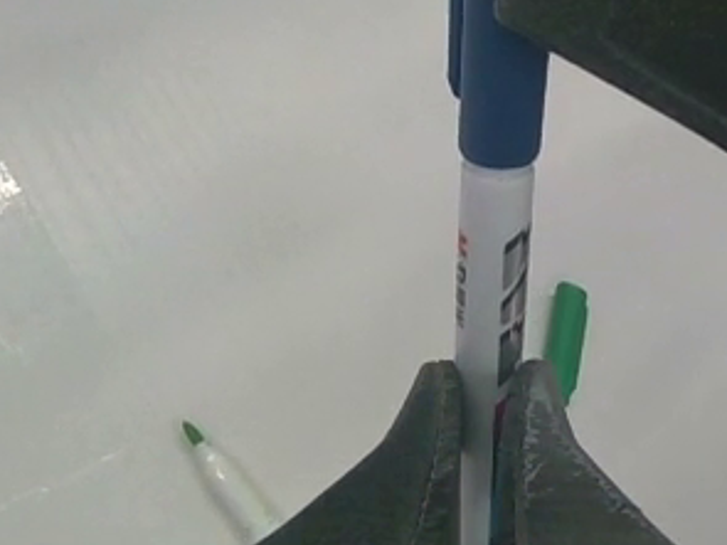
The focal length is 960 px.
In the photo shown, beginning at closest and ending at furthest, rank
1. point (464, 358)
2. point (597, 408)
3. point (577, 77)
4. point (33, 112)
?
point (464, 358) → point (33, 112) → point (597, 408) → point (577, 77)

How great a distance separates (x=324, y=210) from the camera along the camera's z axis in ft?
1.029

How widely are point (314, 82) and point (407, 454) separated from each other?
0.236 meters

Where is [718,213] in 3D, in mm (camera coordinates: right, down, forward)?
(143, -24, 370)

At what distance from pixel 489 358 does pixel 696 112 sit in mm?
44

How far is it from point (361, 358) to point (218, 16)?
4.76 inches

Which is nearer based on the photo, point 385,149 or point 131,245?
point 131,245

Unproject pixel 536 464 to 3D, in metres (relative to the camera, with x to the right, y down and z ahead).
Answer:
(0.018, 0.020, 0.100)

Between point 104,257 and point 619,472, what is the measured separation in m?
0.177

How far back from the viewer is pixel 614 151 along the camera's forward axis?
0.362 m

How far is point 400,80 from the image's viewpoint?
1.111 ft

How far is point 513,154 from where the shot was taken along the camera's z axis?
11.9 centimetres

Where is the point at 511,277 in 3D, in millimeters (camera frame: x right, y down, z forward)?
(20, 1, 127)

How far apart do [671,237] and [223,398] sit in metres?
0.179

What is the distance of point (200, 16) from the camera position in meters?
0.320

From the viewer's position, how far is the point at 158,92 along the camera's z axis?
307 millimetres

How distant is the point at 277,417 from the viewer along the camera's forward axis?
28.9 cm

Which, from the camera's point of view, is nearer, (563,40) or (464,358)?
(563,40)

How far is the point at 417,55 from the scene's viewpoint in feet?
1.129

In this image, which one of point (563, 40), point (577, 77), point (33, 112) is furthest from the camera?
point (577, 77)

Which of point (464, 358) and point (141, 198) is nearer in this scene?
point (464, 358)

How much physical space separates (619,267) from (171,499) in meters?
0.173

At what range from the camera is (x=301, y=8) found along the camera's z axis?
1.094 ft
